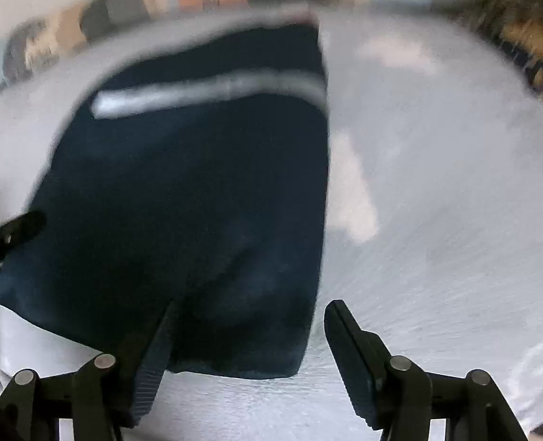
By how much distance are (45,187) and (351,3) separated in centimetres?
65.3

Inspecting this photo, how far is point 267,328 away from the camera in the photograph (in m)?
0.13

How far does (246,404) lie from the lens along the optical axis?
153 millimetres

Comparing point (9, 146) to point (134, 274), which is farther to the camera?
point (9, 146)

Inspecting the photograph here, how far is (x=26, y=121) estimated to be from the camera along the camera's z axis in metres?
0.41

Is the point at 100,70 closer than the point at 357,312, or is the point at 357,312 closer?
the point at 357,312

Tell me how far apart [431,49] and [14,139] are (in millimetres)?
762

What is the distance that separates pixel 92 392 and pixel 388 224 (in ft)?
0.66

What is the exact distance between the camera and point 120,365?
7.0 centimetres

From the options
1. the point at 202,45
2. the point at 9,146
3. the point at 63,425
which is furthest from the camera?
the point at 9,146

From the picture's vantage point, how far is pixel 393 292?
0.18 metres

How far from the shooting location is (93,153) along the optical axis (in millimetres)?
209

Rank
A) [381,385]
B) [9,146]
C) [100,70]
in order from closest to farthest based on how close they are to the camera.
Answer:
1. [381,385]
2. [9,146]
3. [100,70]

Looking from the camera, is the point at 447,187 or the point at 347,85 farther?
the point at 347,85

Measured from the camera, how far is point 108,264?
161 millimetres

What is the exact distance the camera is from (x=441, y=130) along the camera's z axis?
25.2 cm

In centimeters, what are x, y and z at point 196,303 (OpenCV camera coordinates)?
(-3.8, 4.2, 14.3)

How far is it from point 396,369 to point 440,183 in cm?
19.5

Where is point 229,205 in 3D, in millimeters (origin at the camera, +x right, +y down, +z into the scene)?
(-24, -9, 167)

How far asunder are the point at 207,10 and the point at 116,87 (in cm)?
48.1

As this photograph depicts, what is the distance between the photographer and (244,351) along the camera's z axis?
130 mm

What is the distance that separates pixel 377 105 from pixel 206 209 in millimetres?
220

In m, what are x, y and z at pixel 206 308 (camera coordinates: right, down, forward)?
(-0.032, 0.044, 0.141)
